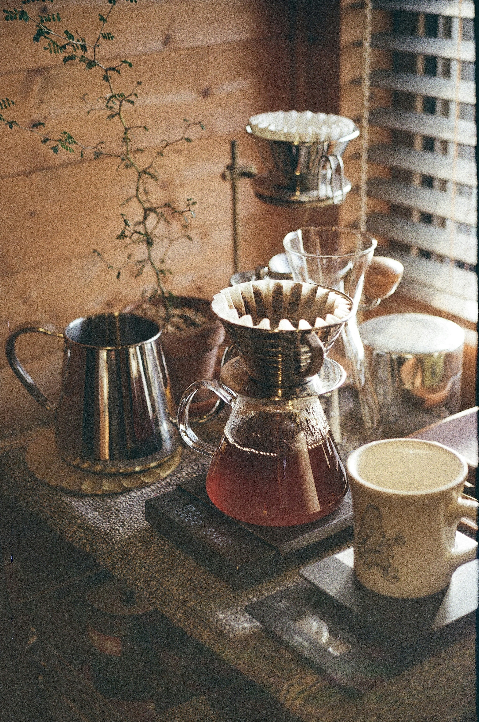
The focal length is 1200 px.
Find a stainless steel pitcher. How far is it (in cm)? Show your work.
Pixel: (107, 393)
Edge pixels: (74, 320), (142, 468)
Span in pixels = √((142 - 74)² + (468 - 320)²) = 163 px
Physical span ≈ 14.3 cm
Distance = focal length × physical span / span in pixels = 1200 × 14.3 / 163 = 105.3 cm
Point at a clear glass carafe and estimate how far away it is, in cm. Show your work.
Pixel: (348, 350)
Edge pixels: (326, 227), (361, 443)
Span in pixels = √((361 - 326)² + (443 - 227)²) = 219 px
Physical span ≈ 20.0 cm
Distance = focal length × physical span / span in pixels = 1200 × 20.0 / 219 = 109.6 cm
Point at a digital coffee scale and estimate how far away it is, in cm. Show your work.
Pixel: (235, 536)
Edge pixels: (147, 520), (350, 536)
Span in pixels = √((350 - 147)² + (536 - 520)²) = 204 px
Physical span ≈ 16.0 cm
Distance = focal length × physical span / span in pixels = 1200 × 16.0 / 204 = 94.1 cm
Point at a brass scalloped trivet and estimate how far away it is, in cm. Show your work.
Pixel: (87, 481)
Edge pixels: (27, 462), (167, 475)
Span in pixels = √((167 - 27)² + (475 - 462)²) = 141 px
Physical span ≈ 12.6 cm
Distance = focal length × physical span / span in pixels = 1200 × 12.6 / 141 = 107.2 cm
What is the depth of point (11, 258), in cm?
127.0
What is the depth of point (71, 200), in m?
1.30
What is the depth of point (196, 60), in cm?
133.1
